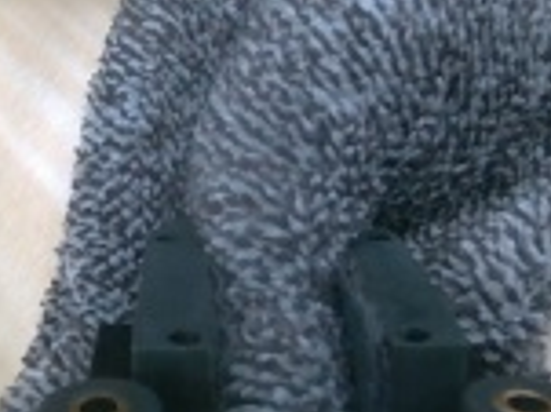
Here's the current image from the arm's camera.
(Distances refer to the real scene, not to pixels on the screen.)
The distance of pixel <279, 209> from pixel <107, 406> is about 29 millimetres.
The grey knitted cloth near <447, 74> sits 91 millimetres from the camera.
The estimated depth of pixel <443, 308> from the camera is 77 millimetres.
